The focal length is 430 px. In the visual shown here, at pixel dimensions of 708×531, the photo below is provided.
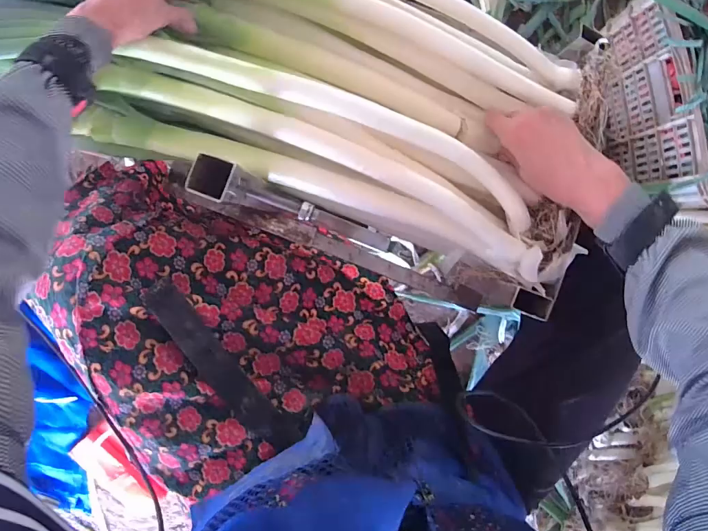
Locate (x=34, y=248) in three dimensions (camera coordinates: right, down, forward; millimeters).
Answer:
(-181, -7, 193)

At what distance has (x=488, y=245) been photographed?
0.360 metres

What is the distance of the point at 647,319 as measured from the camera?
0.845 ft

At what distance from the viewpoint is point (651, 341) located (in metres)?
0.263

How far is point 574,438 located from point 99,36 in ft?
1.769

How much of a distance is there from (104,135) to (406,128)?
270 millimetres

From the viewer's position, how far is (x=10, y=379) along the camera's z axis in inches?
5.24

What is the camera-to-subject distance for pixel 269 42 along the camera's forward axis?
14.18 inches

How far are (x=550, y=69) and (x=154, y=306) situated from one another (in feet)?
1.421

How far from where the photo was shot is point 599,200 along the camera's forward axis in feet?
0.958

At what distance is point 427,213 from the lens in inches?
14.27

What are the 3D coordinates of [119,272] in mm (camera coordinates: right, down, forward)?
(-195, 8, 317)

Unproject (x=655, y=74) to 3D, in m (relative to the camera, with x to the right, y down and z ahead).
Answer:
(0.574, -0.322, 0.573)

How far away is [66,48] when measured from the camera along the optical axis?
20.5cm

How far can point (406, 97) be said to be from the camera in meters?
0.381
